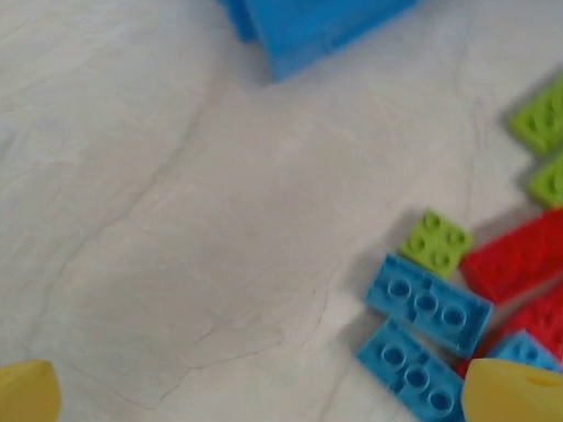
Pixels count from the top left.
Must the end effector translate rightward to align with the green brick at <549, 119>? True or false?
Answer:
True
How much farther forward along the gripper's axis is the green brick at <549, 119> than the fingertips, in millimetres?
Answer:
203 mm
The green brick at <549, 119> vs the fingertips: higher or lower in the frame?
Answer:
Higher
